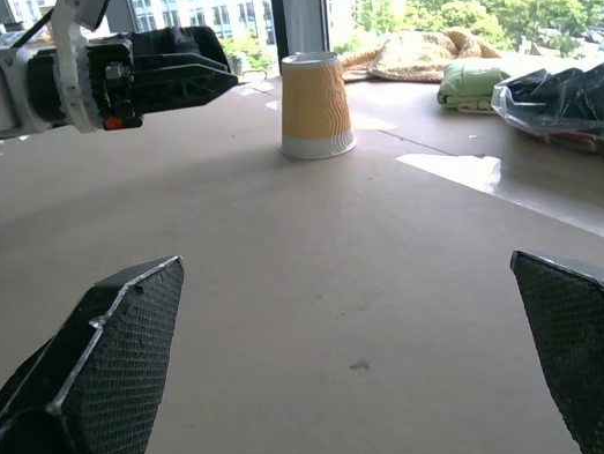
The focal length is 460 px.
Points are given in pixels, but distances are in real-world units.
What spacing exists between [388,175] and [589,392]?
1.021 feet

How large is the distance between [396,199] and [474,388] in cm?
17.5

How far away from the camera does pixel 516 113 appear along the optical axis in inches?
14.35

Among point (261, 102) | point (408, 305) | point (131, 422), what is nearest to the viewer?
point (131, 422)

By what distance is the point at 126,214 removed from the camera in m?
0.36

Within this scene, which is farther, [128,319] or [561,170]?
[561,170]

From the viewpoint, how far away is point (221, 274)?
0.27 meters

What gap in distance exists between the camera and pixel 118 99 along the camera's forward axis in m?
0.32

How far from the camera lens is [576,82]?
34.6 cm

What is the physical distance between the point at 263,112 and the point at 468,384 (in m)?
0.47

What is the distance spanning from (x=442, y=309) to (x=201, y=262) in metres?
0.15

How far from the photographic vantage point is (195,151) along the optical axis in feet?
1.57

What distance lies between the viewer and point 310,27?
2.935ft

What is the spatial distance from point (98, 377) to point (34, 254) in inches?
11.71

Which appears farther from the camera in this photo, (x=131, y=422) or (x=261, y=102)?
(x=261, y=102)

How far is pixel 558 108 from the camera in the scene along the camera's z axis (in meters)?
0.35

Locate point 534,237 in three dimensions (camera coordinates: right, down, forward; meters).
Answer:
(0.138, 0.006, 0.271)

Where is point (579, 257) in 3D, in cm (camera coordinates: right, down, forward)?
(15.2, 1.6, 24.9)

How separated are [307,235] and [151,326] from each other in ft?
0.73

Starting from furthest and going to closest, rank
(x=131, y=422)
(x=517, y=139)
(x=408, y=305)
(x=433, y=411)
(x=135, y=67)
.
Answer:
1. (x=517, y=139)
2. (x=135, y=67)
3. (x=408, y=305)
4. (x=433, y=411)
5. (x=131, y=422)

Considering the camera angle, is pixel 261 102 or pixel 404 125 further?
pixel 261 102

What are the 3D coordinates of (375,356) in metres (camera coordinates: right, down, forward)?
(0.033, 0.058, 0.205)

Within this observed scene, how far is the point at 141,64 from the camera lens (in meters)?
0.32
